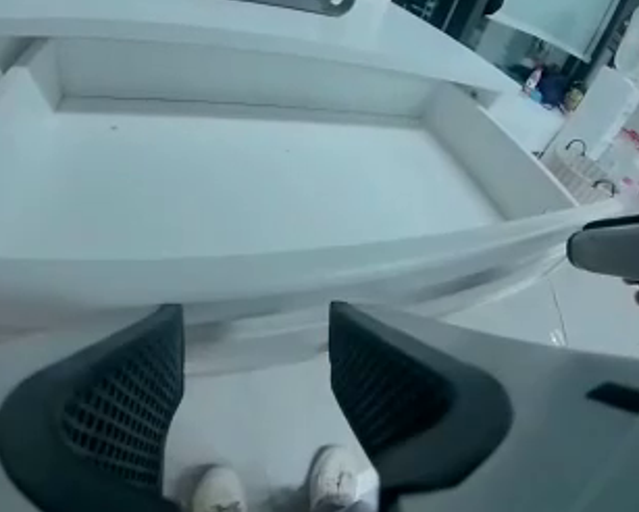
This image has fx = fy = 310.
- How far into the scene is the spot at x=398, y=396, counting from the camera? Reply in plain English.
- The spot at x=398, y=396 sits about 9.0cm away.
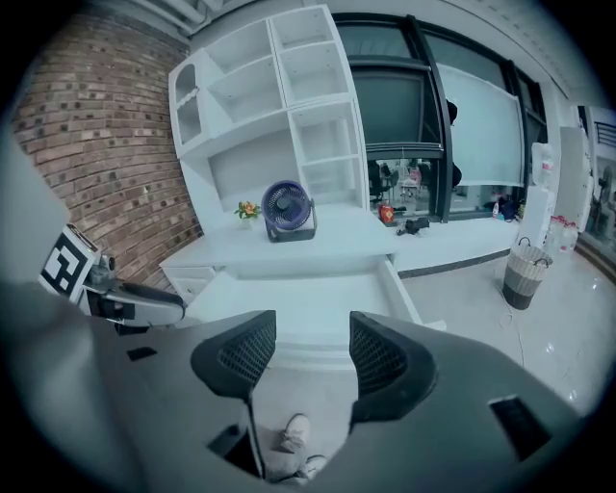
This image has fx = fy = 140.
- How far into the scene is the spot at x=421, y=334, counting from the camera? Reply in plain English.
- The spot at x=421, y=334 sits about 5.4cm away.
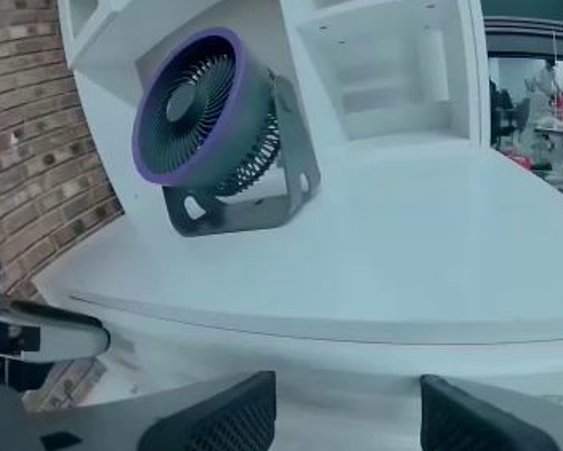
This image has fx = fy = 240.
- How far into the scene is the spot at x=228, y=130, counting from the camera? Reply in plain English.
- The spot at x=228, y=130 sits about 18.3cm away.
